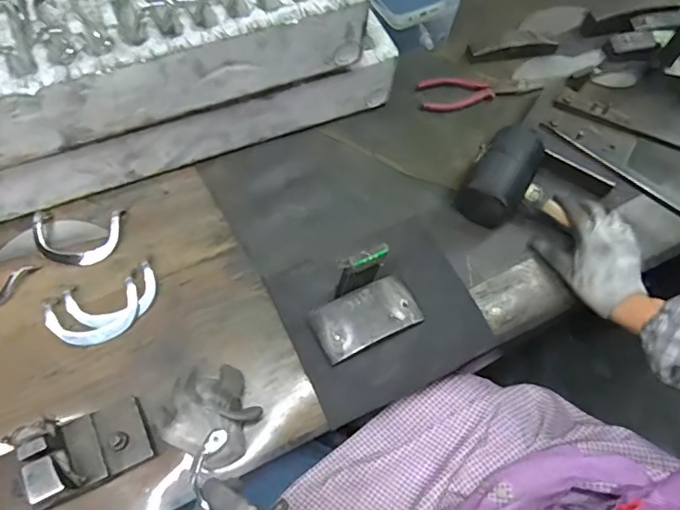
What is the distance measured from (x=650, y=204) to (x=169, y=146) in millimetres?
604

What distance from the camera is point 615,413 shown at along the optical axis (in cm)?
153.7

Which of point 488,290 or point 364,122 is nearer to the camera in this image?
point 488,290

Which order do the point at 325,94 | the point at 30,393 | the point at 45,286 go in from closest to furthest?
the point at 30,393, the point at 45,286, the point at 325,94

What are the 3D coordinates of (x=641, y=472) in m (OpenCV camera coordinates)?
(0.280, 0.202, 0.473)

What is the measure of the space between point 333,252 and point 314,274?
0.119 ft

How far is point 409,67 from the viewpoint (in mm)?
725

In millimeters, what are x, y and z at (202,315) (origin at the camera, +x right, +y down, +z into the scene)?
(-152, 67, 557)

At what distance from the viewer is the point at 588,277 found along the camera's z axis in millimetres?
577

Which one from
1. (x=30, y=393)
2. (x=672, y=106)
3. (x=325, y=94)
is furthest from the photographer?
(x=672, y=106)

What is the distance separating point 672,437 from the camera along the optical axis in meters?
1.488

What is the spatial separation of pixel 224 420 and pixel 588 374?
140.4 centimetres

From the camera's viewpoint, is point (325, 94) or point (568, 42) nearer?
point (325, 94)

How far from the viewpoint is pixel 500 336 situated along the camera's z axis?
577 millimetres

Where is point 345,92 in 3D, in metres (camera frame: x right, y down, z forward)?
(0.007, -0.210, 0.654)

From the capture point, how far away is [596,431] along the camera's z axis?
55.1cm

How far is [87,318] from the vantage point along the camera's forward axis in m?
0.536

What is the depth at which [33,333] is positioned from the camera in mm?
532

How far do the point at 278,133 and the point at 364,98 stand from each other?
12.6 centimetres

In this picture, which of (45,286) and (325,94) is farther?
(325,94)

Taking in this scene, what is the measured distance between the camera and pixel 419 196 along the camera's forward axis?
0.647 m

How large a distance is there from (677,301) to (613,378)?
1170 mm

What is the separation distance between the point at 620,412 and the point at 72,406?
61.14 inches
